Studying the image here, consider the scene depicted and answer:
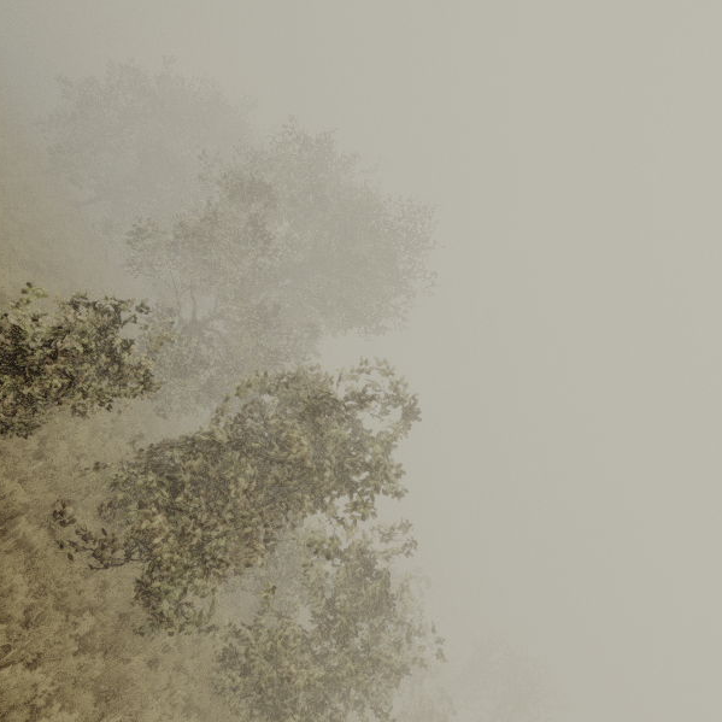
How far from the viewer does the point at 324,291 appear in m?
20.8

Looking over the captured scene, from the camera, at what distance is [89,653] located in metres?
6.63

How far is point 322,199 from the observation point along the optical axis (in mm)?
19739

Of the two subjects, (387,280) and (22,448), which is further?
(387,280)

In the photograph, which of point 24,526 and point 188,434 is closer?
point 24,526

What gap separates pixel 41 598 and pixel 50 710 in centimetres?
173

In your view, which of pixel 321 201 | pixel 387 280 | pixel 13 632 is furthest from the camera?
pixel 387 280

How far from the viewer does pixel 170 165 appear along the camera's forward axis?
2844 cm

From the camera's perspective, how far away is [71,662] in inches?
229

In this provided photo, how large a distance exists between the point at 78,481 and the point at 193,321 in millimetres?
10714

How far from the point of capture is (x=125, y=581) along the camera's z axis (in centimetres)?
858

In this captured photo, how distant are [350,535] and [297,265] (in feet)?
60.6

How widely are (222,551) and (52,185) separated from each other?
34.6m

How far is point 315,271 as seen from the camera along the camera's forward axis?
2169 cm

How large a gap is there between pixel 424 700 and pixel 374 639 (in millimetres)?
14624

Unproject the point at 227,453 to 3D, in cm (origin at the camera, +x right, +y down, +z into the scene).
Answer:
(-292, 201, 827)

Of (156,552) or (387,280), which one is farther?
(387,280)

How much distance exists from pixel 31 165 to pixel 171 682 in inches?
1229

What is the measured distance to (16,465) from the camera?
7583 mm

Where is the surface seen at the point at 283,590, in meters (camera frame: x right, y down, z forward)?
(-3.01, 8.80, 14.69)

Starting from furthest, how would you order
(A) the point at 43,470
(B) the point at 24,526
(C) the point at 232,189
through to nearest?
(C) the point at 232,189, (A) the point at 43,470, (B) the point at 24,526

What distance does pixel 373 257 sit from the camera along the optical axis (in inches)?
817

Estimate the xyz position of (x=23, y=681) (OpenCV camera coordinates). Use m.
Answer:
(-4.65, 4.40, 5.16)
